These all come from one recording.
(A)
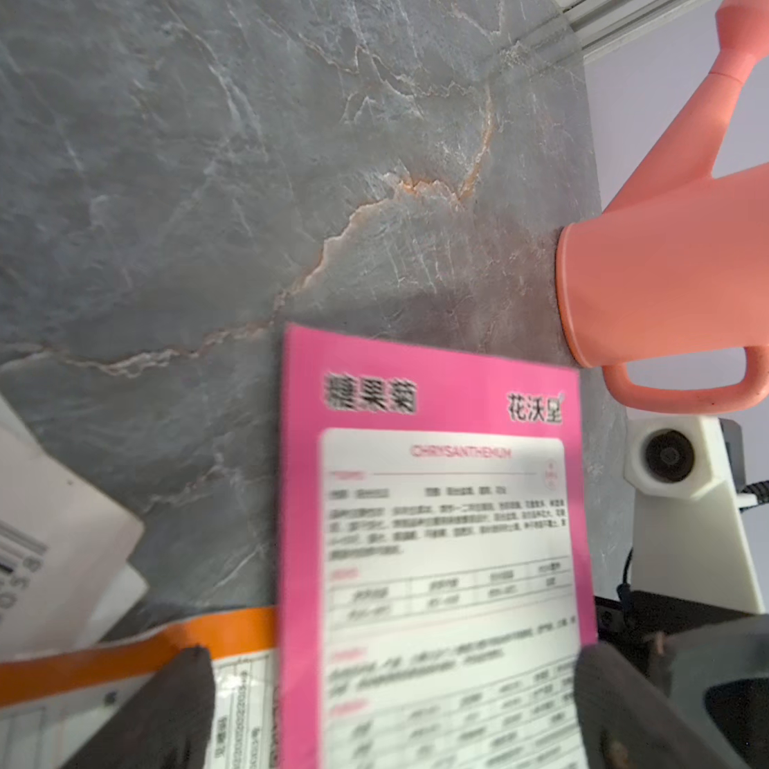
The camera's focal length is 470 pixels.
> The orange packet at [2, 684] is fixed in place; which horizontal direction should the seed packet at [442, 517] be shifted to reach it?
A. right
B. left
B
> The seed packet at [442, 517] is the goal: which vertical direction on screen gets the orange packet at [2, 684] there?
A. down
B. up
B
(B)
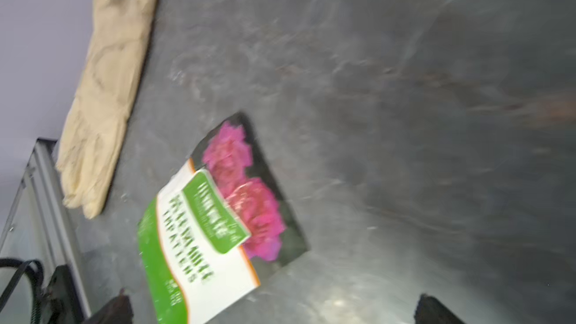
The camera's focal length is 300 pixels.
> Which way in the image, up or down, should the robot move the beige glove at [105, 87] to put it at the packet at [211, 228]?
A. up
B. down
B
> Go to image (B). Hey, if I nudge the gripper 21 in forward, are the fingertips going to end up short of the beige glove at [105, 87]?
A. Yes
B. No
B
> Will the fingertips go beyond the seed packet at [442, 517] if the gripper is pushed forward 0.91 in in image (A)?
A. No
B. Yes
A
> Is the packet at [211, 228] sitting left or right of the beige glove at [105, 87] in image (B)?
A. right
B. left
A
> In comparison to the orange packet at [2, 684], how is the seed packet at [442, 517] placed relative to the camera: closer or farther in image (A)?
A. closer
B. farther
B
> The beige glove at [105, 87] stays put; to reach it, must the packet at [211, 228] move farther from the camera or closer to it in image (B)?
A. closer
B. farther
B
